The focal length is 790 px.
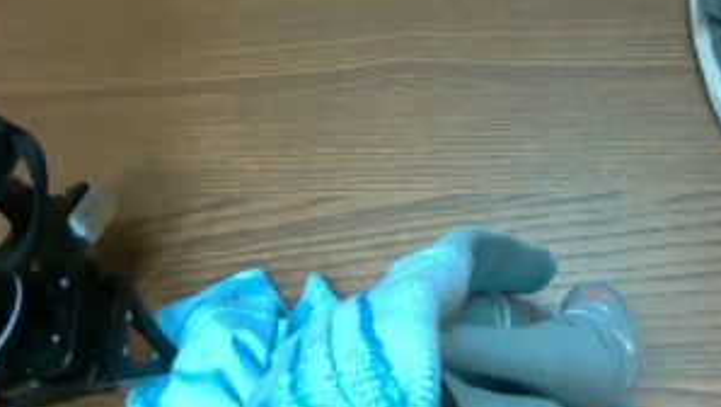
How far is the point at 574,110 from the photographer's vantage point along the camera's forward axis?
0.533m

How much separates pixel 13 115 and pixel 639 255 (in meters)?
0.491

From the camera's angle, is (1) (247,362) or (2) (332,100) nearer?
(1) (247,362)

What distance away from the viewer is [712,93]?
501 mm

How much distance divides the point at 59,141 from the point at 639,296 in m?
0.445

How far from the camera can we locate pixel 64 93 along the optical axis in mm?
635

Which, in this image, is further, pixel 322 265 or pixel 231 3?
pixel 231 3

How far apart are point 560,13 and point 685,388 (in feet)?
0.871

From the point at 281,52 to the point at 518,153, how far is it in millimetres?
199

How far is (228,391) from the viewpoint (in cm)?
49.3

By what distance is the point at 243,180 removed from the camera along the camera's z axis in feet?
1.892

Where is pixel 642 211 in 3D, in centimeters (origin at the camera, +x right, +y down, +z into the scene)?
(18.2, 0.5, 50.4)

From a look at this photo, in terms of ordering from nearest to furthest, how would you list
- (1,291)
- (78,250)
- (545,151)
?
(1,291), (78,250), (545,151)

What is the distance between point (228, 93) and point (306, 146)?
0.262ft

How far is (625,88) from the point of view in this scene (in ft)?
1.735

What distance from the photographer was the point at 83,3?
658 mm

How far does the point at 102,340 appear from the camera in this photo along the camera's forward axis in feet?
1.510

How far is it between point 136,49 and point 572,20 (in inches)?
13.50

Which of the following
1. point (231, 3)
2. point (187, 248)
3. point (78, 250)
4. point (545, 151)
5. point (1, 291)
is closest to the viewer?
point (1, 291)

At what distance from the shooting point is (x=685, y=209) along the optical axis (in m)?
0.497

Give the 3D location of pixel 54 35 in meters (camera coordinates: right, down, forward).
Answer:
(-0.256, -0.142, 0.655)

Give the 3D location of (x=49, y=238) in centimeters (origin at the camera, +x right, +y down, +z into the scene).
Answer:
(-18.1, 1.9, 46.7)

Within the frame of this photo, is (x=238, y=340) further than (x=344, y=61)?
No
